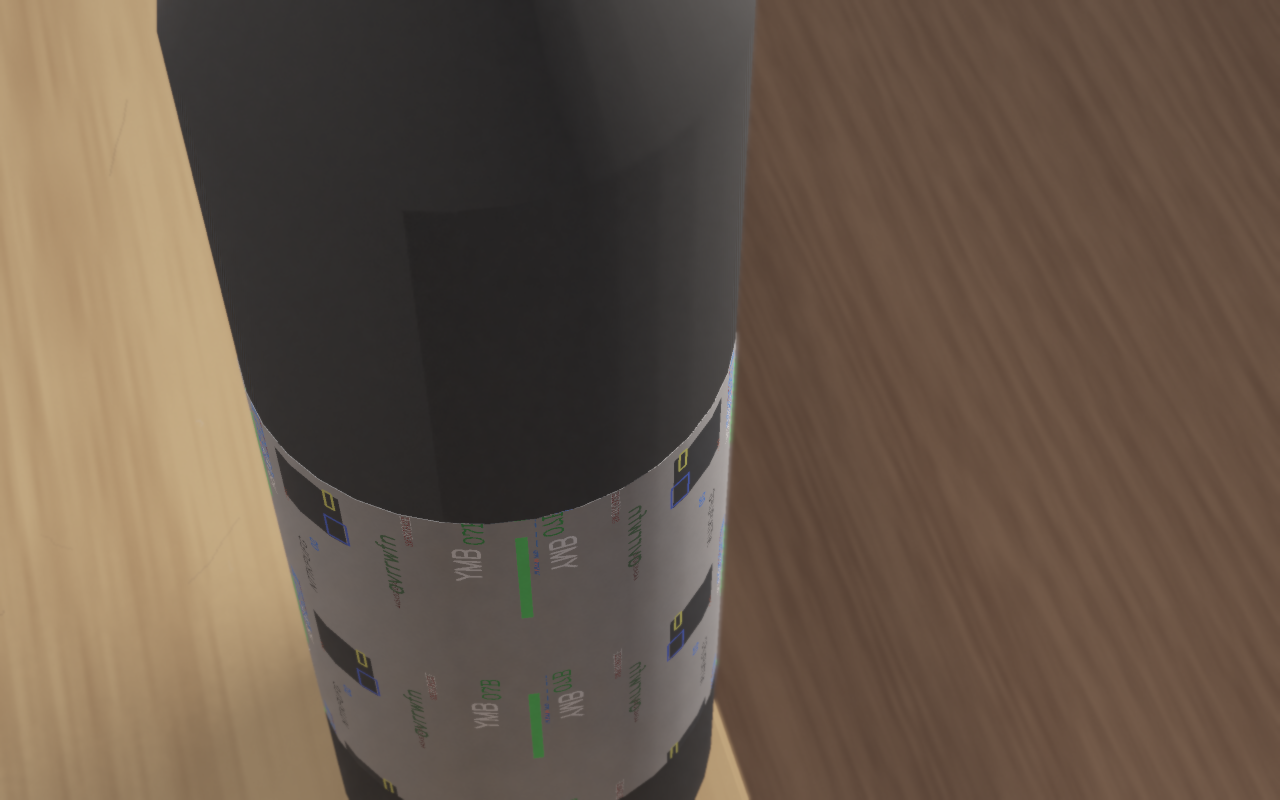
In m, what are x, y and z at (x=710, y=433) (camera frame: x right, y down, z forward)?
(0.012, 0.006, 0.371)

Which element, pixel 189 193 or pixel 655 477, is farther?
pixel 189 193

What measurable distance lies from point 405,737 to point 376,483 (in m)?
0.091

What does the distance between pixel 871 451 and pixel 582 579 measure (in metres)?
1.181

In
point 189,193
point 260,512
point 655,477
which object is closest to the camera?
point 655,477

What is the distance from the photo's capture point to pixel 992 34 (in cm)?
179.1

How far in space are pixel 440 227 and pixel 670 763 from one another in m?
0.195

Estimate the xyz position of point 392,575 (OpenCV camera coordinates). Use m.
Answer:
(-0.043, 0.030, 0.369)

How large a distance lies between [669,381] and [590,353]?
0.079 ft

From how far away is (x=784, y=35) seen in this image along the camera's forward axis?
179.0cm

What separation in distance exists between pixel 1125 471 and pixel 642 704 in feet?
3.808

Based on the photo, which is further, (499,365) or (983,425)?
(983,425)

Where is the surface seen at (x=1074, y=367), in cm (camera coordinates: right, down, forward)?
(32.2, -2.4, 158.4)

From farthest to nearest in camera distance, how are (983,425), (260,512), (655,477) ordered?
(983,425) > (260,512) > (655,477)

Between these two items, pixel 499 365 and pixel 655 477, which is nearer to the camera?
pixel 499 365

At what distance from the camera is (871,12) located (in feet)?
5.926

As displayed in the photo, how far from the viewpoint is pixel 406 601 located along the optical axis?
37.5 cm

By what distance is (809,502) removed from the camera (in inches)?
59.55

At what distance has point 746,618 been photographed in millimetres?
1456

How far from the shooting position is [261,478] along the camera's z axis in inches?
21.39

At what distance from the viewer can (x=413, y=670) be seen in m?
0.395

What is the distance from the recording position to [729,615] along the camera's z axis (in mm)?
1458

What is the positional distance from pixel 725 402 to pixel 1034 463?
3.901 feet
